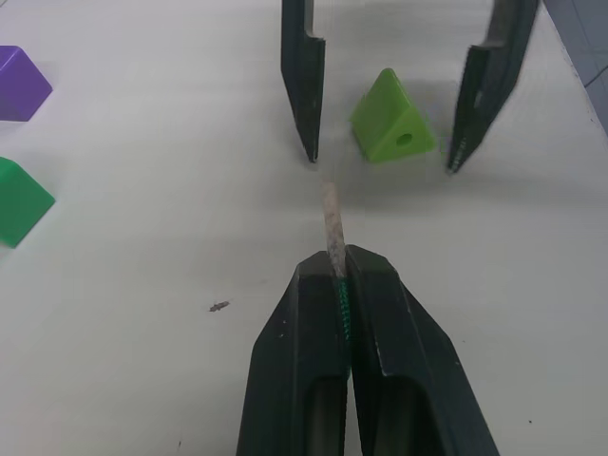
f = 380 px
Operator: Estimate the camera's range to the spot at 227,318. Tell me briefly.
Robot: 12.9 centimeters.
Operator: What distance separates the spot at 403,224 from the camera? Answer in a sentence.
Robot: It's 14.4 centimeters away.
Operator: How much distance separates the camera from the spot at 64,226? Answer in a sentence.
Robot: That's 16.6 centimeters.
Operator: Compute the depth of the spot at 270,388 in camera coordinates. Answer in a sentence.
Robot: I'd say 6.0 centimeters.
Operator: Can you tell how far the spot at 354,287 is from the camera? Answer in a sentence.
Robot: It's roughly 7.5 centimeters from the lens.
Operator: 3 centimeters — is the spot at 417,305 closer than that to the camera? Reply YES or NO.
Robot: NO
